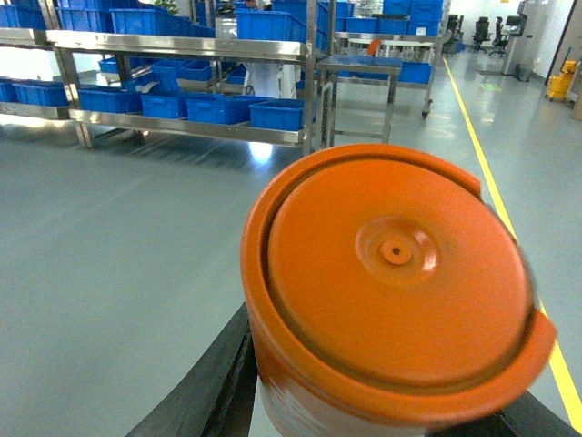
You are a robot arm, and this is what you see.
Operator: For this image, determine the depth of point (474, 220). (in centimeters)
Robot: ~6.5 centimeters
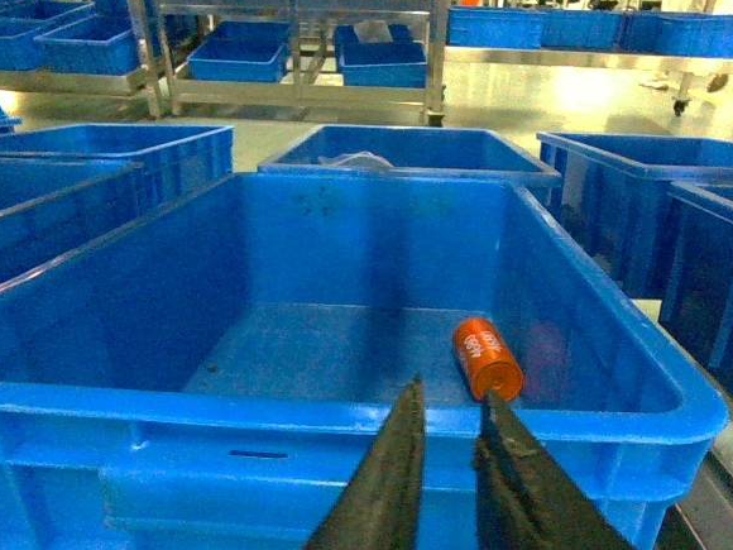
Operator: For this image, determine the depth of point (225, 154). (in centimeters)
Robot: ~97.1 centimeters
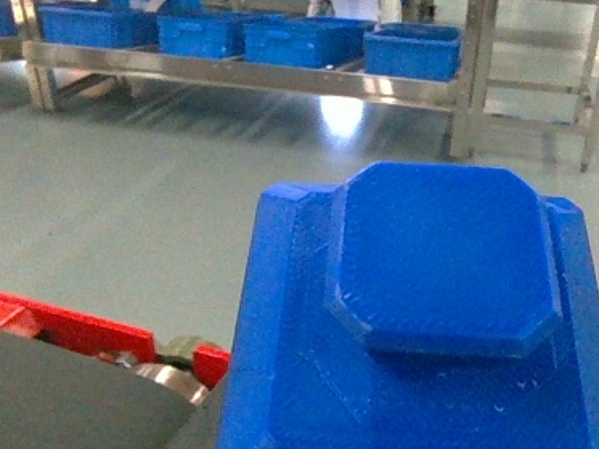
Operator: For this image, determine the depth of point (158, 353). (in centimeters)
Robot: ~45.6 centimeters
